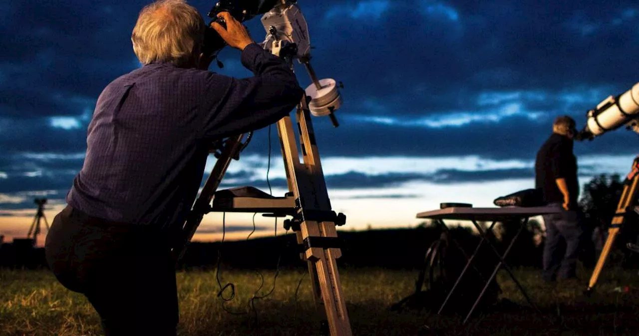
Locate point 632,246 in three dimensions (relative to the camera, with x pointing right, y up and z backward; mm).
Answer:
(2738, -687, -5559)

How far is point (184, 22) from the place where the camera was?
2217 millimetres

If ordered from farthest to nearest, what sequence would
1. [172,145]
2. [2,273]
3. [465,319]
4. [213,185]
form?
[2,273] > [465,319] > [213,185] > [172,145]

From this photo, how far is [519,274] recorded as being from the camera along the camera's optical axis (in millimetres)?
9281

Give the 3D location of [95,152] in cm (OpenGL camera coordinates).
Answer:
(-75, 5, -213)

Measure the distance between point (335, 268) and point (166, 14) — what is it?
1.24 m

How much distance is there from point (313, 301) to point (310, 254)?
3.02 m

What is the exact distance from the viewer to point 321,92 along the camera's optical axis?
359 cm

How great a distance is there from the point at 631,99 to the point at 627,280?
3.02 meters

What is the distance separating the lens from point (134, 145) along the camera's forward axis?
207 centimetres

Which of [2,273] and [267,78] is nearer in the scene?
[267,78]

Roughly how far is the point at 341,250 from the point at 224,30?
1043 millimetres

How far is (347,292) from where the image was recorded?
651 centimetres

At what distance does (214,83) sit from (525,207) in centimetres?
316

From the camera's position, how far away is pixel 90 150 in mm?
2170

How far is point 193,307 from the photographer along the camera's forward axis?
4.87 m

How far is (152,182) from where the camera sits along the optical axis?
207cm

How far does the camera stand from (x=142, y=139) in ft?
6.81

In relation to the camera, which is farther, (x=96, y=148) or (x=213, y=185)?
(x=213, y=185)

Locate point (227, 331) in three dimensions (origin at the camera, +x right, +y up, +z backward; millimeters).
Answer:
(-605, -1070, -4176)

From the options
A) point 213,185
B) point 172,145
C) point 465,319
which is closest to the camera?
point 172,145

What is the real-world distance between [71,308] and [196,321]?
3.87ft
